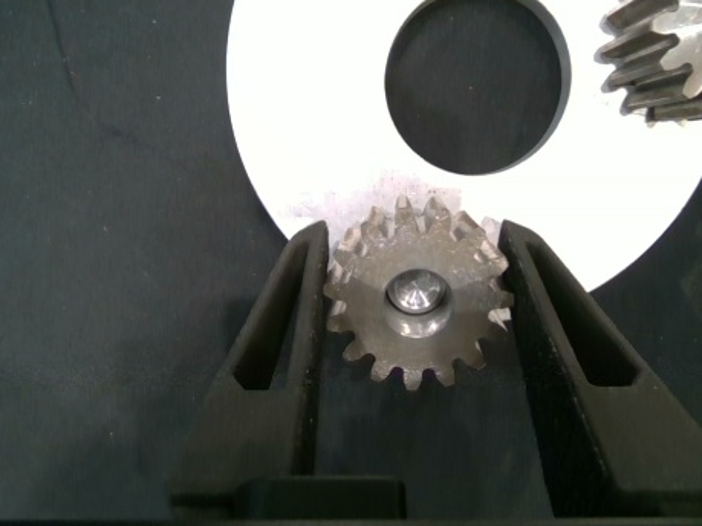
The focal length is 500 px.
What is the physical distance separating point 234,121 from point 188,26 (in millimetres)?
33

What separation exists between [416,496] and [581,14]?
0.15m

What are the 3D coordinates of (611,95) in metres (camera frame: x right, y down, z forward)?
(0.070, -0.045, 0.130)

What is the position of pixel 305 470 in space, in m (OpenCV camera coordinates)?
(-0.007, 0.031, 0.074)

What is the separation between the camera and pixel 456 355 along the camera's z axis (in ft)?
0.35

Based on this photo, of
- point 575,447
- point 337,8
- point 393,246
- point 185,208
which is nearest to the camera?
point 575,447

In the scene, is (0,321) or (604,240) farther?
(0,321)

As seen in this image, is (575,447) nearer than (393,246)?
Yes

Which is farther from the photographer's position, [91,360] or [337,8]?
[91,360]

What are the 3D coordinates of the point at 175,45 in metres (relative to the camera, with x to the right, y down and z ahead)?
(-0.050, -0.062, 0.142)

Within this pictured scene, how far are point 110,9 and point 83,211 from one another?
0.194 feet

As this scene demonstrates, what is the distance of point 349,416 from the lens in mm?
164

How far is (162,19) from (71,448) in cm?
14.2

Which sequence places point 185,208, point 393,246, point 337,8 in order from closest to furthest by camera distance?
point 393,246 < point 337,8 < point 185,208

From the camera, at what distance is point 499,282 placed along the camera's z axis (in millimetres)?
106

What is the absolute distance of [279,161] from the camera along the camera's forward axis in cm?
13.7

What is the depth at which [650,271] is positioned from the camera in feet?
0.48

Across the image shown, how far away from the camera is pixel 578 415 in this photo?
72mm

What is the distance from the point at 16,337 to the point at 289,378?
0.13 m

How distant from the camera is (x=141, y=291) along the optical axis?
158 mm

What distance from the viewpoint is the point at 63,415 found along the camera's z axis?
16.8cm

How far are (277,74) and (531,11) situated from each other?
0.235 feet

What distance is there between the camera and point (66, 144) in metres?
0.15
